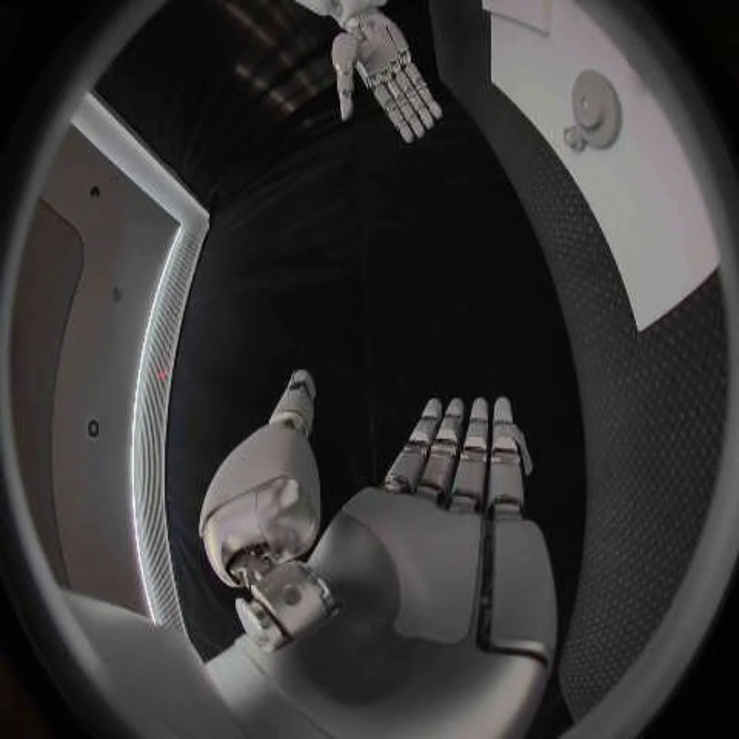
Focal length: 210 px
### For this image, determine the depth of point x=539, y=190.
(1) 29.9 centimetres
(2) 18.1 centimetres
(2) 18.1 centimetres

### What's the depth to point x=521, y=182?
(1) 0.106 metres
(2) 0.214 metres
(2) 0.214 metres

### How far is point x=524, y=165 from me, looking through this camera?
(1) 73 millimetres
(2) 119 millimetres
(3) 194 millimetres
(3) 194 millimetres

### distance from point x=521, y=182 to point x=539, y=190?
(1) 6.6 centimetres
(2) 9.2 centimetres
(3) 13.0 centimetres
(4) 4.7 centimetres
(4) 4.7 centimetres

